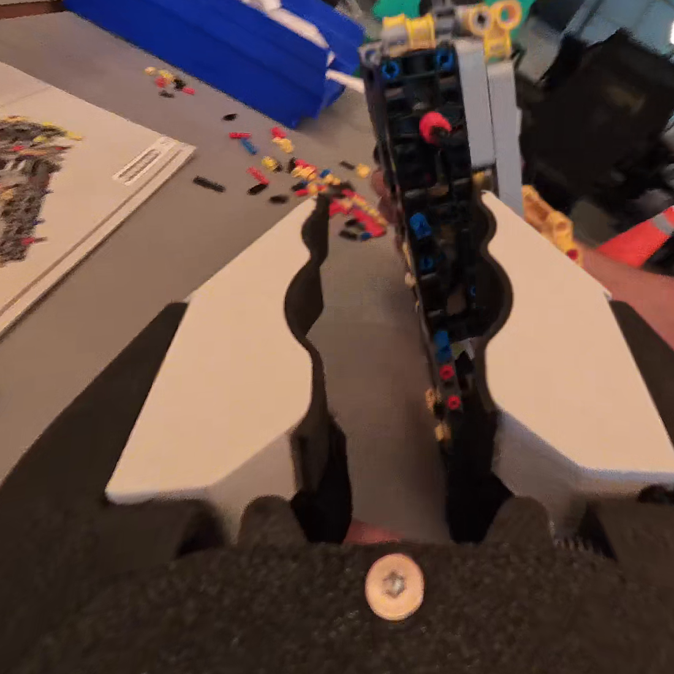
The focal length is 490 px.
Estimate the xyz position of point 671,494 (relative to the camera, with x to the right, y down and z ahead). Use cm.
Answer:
(4.3, 1.9, 6.2)

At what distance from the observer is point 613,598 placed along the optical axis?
0.168 ft

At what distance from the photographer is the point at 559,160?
3.845 feet

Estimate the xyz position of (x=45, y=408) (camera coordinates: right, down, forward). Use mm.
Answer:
(-121, 25, 243)

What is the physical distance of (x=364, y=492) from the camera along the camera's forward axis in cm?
27.6

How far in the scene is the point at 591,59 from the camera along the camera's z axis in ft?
4.06

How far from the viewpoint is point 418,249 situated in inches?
6.15

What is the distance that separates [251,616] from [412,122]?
127mm

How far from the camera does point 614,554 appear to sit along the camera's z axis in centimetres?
5.9

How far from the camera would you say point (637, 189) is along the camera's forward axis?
3.37 meters

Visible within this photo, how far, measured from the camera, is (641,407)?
2.76 inches

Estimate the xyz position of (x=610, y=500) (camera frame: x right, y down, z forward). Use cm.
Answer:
(3.5, 2.0, 6.3)

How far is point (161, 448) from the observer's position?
75 millimetres
